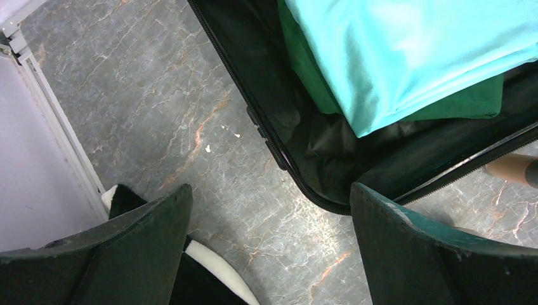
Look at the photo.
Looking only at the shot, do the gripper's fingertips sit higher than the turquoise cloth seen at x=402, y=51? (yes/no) No
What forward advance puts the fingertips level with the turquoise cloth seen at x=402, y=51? 162 mm
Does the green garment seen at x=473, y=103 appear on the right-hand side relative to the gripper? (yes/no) Yes
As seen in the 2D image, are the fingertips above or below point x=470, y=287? Above
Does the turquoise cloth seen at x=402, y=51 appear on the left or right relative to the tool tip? Right
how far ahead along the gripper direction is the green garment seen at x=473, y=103 112 mm
